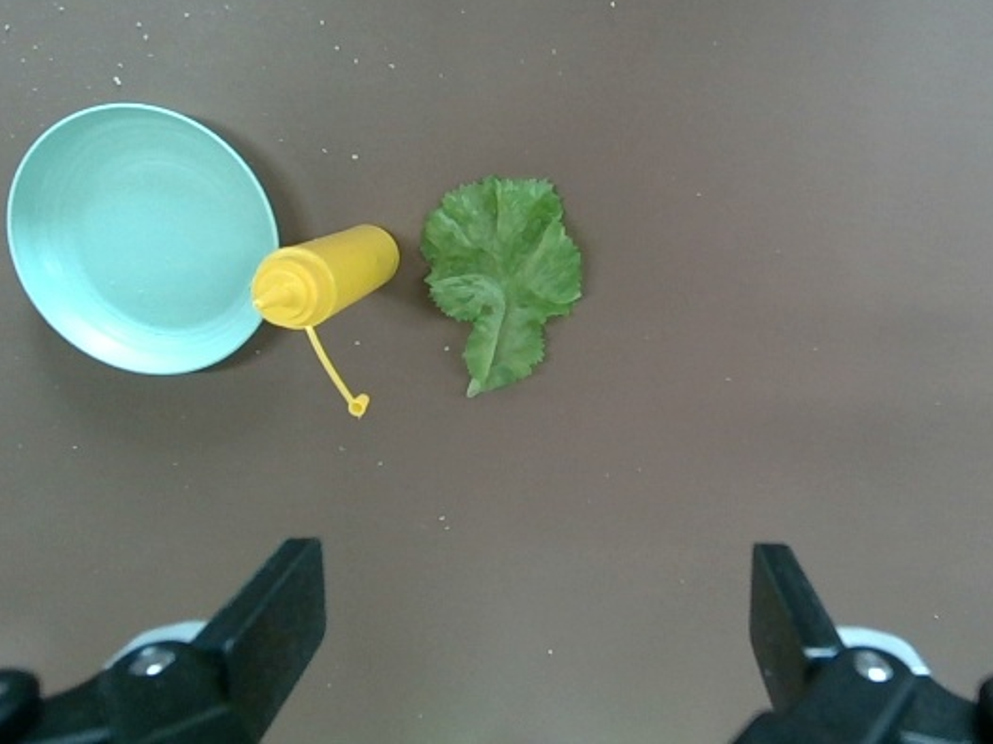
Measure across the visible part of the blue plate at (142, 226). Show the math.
Physical span ≈ 19.5 cm
Opposite edges: (110, 364), (167, 112)
Span in pixels = √((167 − 110)² + (364 − 112)²) = 258 px
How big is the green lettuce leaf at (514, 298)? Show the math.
Physical span ≈ 14.3 cm
Opposite edges: (472, 184), (538, 362)
Span in pixels = √((538 − 472)² + (362 − 184)²) = 190 px
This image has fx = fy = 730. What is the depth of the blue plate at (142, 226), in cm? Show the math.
Distance = focal length × physical span ÷ span in pixels = 730 × 19.5 ÷ 258 = 55.2 cm
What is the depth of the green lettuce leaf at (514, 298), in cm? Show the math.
Distance = focal length × physical span ÷ span in pixels = 730 × 14.3 ÷ 190 = 54.9 cm
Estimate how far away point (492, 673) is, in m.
0.63
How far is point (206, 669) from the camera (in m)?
0.11
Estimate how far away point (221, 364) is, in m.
0.57
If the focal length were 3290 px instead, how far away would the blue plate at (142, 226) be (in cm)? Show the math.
Distance = focal length × physical span ÷ span in pixels = 3290 × 19.5 ÷ 258 = 248.7 cm
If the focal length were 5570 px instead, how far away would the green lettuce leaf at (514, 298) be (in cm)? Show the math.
Distance = focal length × physical span ÷ span in pixels = 5570 × 14.3 ÷ 190 = 419.2 cm
